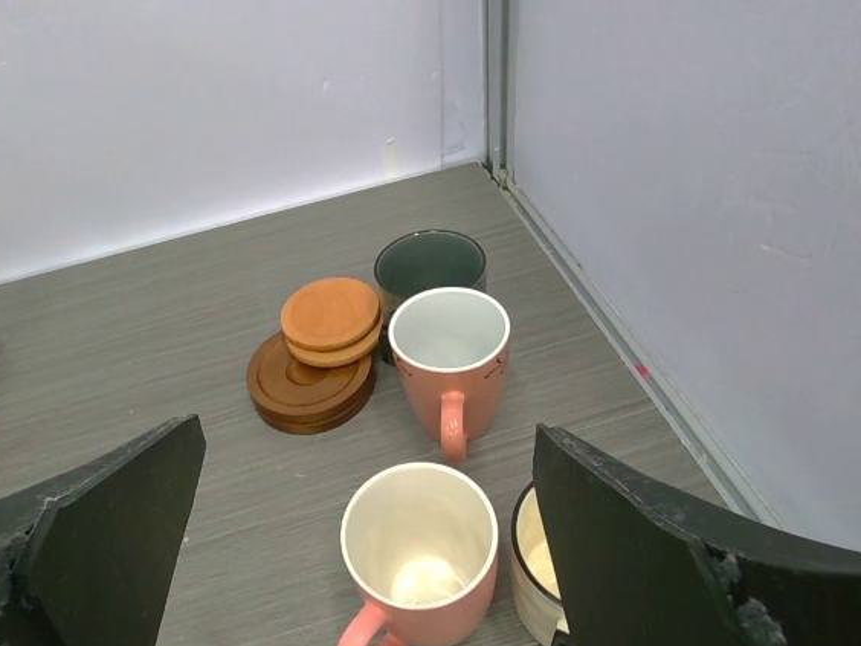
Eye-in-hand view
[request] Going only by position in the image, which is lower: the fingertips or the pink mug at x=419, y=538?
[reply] the pink mug at x=419, y=538
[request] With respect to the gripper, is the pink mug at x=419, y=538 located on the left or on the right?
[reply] right
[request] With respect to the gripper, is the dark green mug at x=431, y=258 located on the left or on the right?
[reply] right
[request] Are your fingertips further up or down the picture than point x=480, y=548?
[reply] up
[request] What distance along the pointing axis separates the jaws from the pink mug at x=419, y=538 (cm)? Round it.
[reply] 7 cm
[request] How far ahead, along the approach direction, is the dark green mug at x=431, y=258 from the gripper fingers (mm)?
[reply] 314 mm
